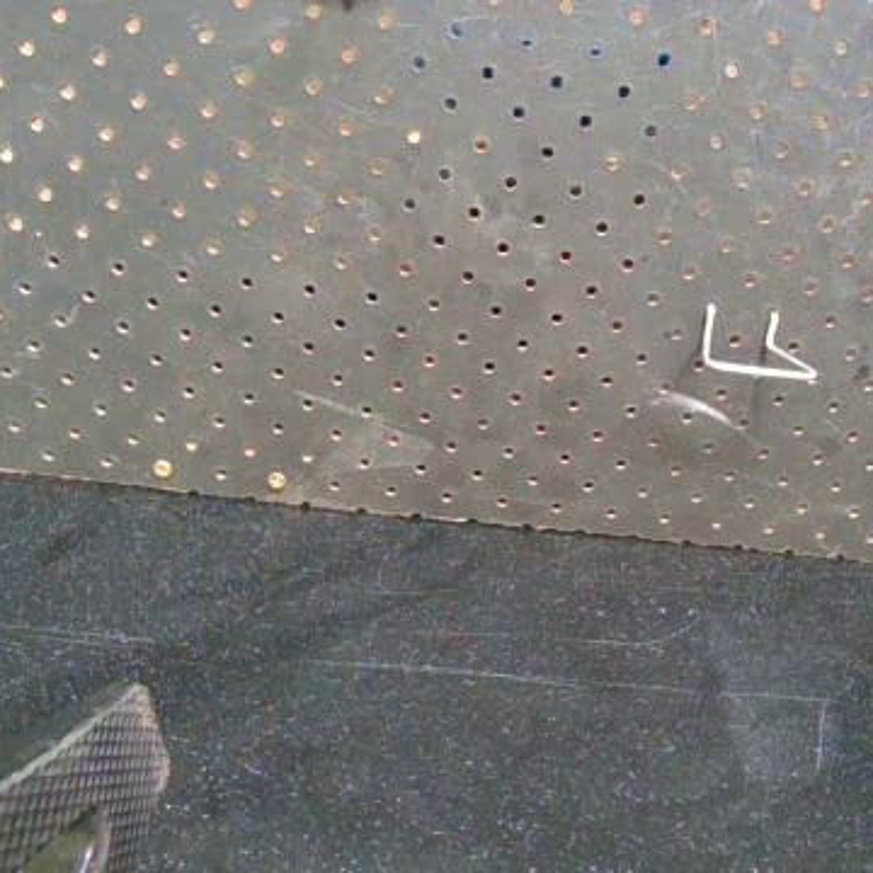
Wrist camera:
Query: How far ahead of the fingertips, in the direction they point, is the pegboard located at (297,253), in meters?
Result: About 0.251 m
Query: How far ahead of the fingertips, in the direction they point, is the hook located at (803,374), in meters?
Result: About 0.235 m
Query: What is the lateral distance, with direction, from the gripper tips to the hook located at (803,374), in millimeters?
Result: 110 mm right
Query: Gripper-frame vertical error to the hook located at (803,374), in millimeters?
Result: 45 mm down
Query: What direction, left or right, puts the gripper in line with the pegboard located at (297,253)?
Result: Left
